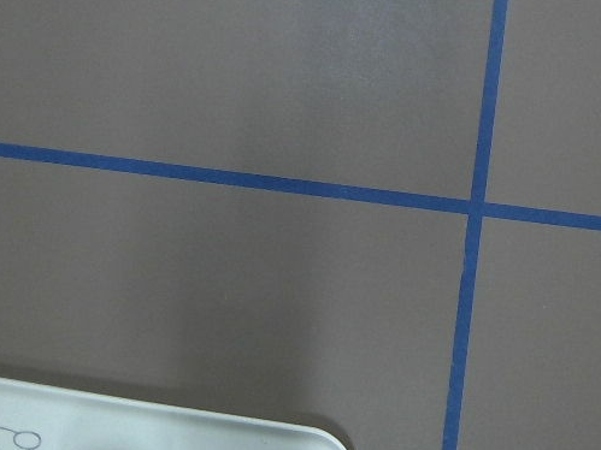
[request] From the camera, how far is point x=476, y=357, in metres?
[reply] 0.377 m
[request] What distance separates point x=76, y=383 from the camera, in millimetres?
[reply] 395 mm
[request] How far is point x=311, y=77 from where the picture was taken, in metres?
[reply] 0.397 m
